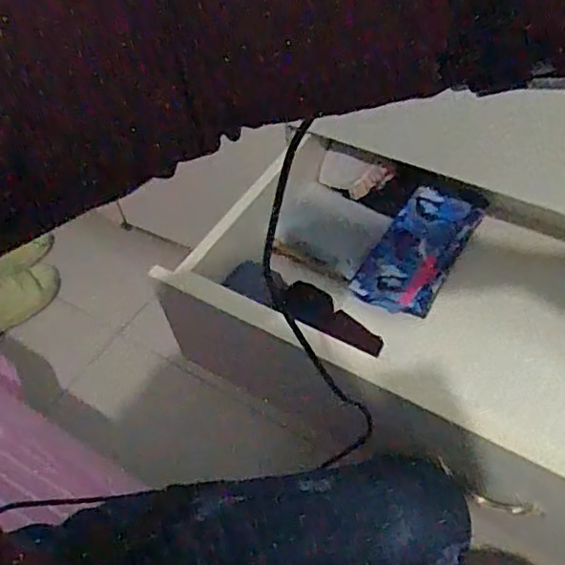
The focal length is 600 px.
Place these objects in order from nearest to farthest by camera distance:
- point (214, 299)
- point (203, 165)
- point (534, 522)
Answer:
1. point (214, 299)
2. point (534, 522)
3. point (203, 165)

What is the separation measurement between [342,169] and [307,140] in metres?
0.072

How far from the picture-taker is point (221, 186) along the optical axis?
1364 mm

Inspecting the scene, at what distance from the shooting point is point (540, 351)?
81.1cm

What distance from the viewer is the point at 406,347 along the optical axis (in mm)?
816

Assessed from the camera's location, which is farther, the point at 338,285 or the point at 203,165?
the point at 203,165

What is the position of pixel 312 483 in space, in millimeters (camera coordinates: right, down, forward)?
(28, 188, 564)

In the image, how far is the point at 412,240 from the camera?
2.912 ft

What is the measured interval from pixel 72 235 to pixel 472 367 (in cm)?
100.3

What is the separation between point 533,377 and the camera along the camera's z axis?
0.793m

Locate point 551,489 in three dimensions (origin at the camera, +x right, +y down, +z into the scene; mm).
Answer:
(419, 322, 939)

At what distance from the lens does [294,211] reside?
95.2 centimetres

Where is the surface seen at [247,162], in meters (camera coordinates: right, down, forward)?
(-0.074, -0.256, 1.286)

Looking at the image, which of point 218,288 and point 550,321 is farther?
point 550,321

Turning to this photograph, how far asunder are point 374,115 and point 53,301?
0.891m

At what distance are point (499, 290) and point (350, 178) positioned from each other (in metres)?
0.278

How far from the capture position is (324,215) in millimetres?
953

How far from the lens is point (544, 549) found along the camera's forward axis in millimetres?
943

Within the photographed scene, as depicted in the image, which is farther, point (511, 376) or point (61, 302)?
point (61, 302)

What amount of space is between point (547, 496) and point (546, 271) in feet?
1.158

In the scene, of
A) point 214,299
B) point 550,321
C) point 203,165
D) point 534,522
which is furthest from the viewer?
point 203,165

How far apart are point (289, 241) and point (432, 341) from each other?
0.267 metres

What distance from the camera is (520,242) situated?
90.1 cm
